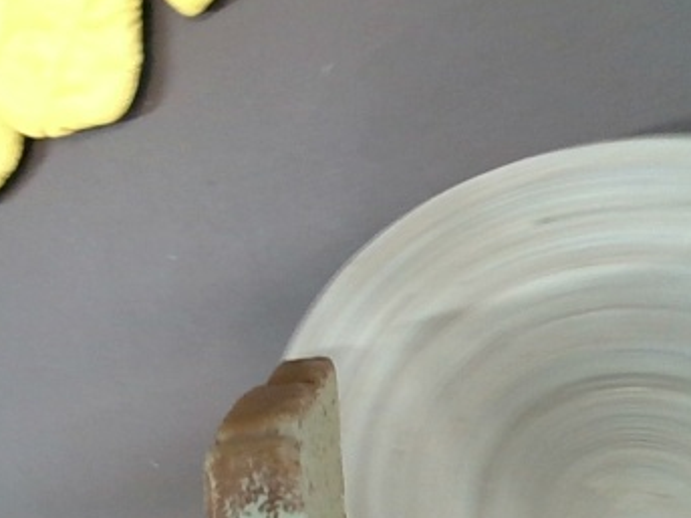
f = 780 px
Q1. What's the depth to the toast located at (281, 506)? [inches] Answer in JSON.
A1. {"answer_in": 5.3}

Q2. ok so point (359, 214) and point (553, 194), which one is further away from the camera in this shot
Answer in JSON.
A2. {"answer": "point (359, 214)"}

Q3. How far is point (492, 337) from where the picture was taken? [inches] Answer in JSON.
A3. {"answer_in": 11.6}

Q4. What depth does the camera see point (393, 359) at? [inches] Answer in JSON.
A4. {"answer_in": 12.1}

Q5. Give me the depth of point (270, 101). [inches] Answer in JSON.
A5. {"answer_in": 13.5}

